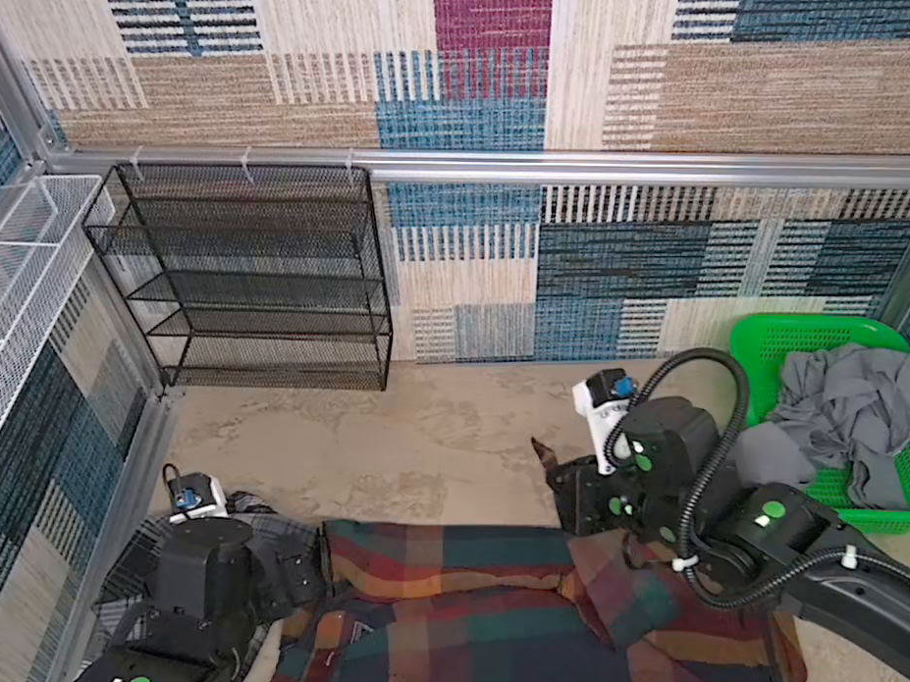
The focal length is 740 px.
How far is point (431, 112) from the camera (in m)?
0.939
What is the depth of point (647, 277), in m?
1.153
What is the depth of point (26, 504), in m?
0.927
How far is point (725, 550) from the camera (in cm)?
54.0
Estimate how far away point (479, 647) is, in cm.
90.7
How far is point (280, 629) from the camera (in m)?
0.937
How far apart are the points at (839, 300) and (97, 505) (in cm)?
118.9
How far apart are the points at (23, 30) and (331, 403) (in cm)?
60.4
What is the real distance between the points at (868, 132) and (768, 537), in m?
0.712
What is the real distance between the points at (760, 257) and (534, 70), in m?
0.460
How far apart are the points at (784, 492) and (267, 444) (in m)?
0.819
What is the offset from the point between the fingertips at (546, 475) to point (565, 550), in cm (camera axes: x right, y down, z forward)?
1.9, 7.6, -0.9
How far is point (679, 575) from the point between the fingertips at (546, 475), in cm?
23.5
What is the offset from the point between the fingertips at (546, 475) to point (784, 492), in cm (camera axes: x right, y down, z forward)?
16.2, 0.2, -21.1
